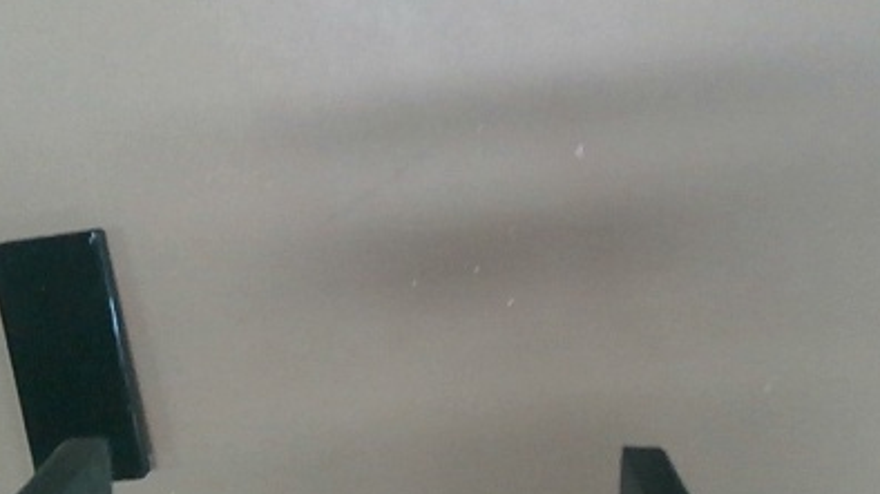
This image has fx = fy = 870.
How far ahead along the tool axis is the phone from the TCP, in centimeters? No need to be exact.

36 centimetres

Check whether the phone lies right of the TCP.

no

